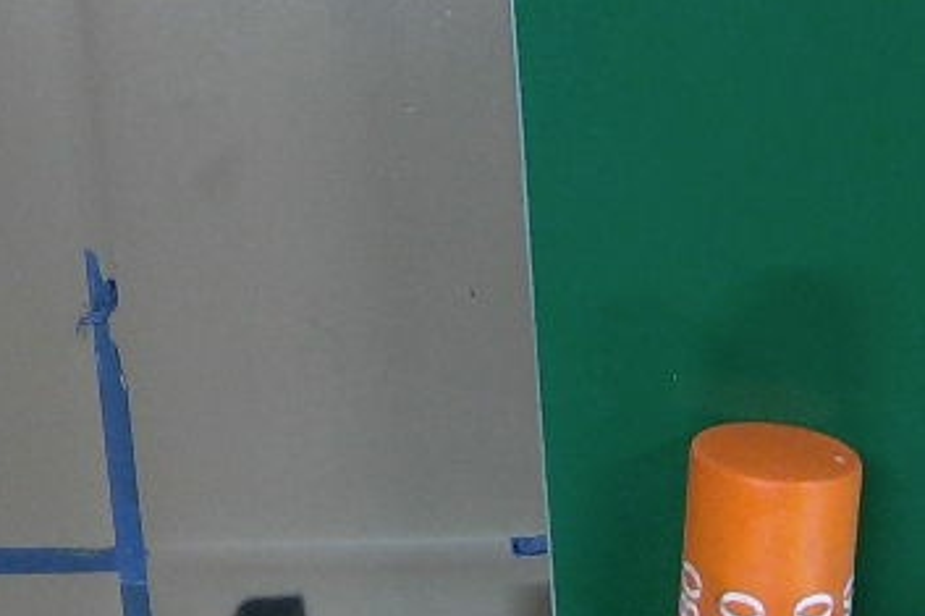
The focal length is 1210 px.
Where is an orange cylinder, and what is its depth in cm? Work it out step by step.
Pixel: (771, 488)
Endpoints: (681, 594), (849, 607)
Size in the image = √((849 − 681)² + (607 − 594)²) = 169 px
Actual size ≈ 4.4 cm
Depth = focal length × actual size / size in the image = 1210 × 4.4 / 169 = 31.5 cm
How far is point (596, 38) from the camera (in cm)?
32.8
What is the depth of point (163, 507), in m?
0.430
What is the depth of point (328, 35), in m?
0.404
